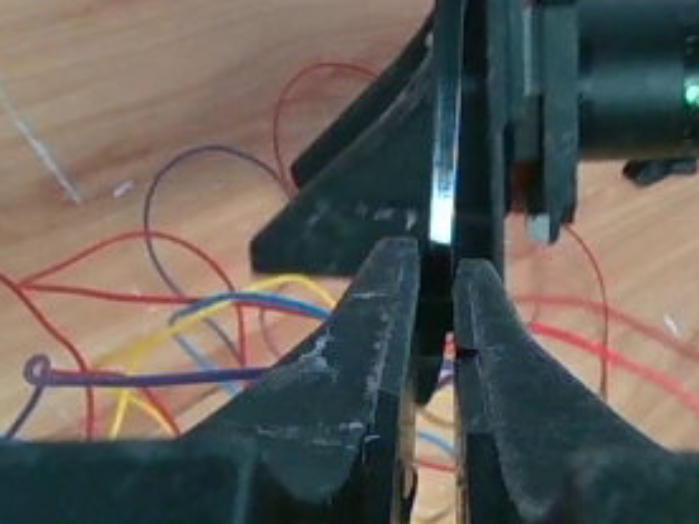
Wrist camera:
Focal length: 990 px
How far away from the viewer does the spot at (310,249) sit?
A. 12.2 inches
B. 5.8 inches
A
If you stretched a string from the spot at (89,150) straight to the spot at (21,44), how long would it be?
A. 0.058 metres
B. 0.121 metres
A
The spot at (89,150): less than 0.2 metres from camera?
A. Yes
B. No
B
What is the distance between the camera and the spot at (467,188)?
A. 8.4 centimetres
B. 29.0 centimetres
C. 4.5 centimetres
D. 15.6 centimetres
B
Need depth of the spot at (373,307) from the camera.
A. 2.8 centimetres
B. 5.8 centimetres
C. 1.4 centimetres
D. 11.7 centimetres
D
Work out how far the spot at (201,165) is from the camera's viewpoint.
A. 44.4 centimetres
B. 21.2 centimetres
A
